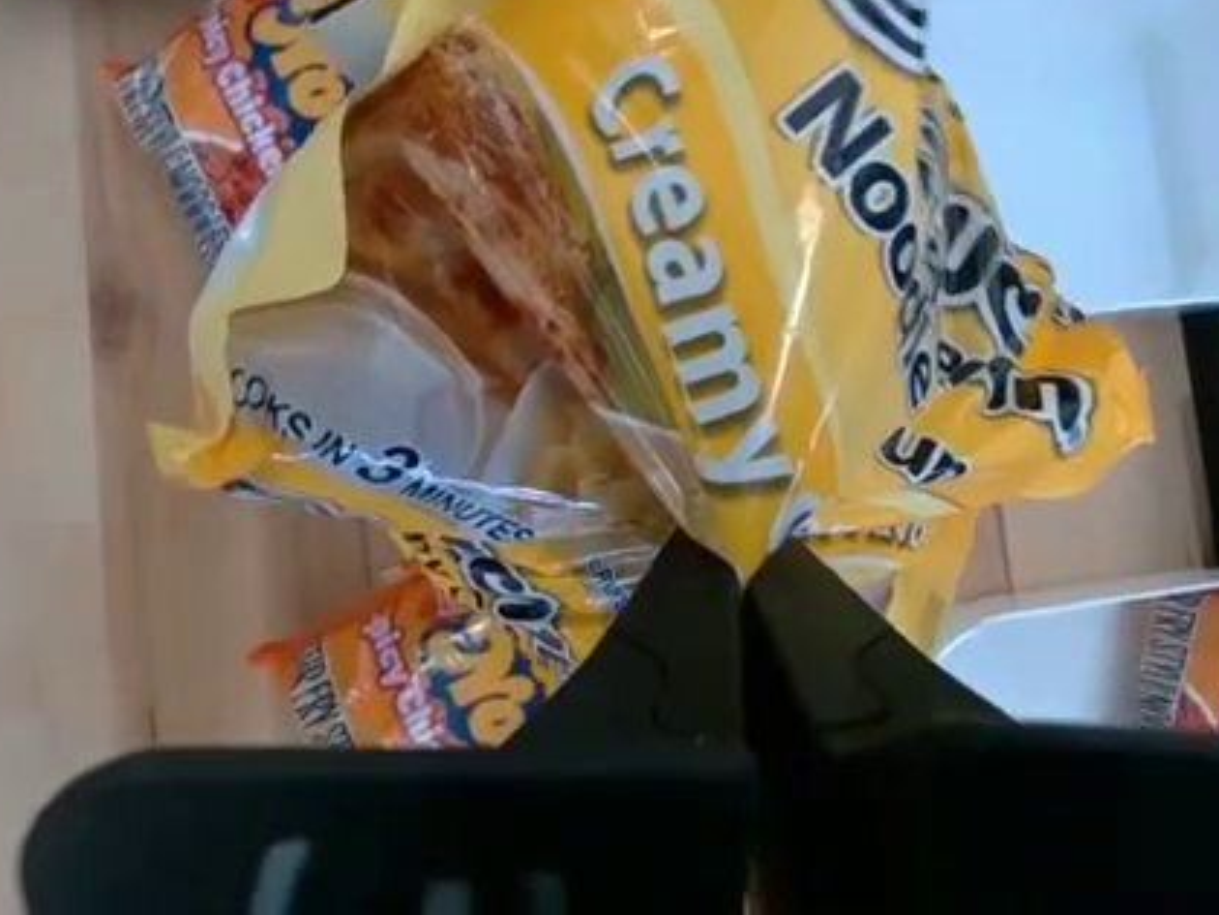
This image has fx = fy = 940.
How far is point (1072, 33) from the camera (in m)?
0.372
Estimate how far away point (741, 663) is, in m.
0.073
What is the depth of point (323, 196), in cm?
9.9
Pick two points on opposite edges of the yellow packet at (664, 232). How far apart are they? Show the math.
True span ≈ 9.4 cm
Endpoints: (192, 349), (973, 157)
Span in the image = √((973 - 192)² + (349 - 157)²) = 804 px
